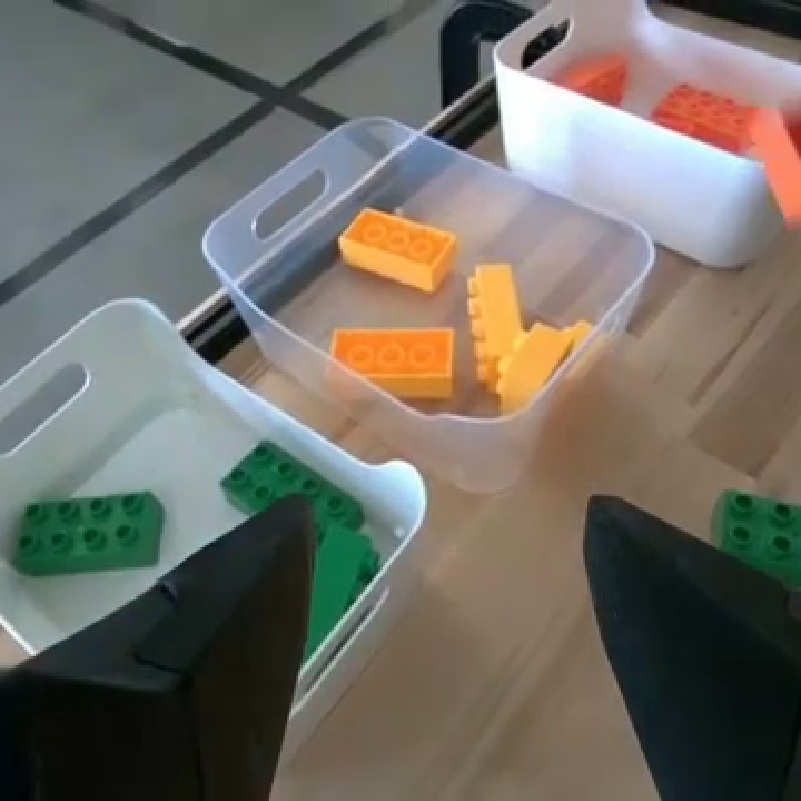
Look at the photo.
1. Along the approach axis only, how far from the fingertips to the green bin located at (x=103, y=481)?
9.8 inches
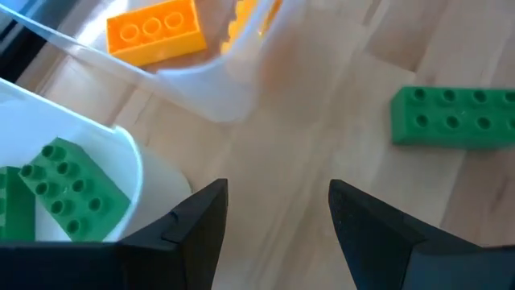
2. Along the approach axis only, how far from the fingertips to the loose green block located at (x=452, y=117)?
1.9 inches
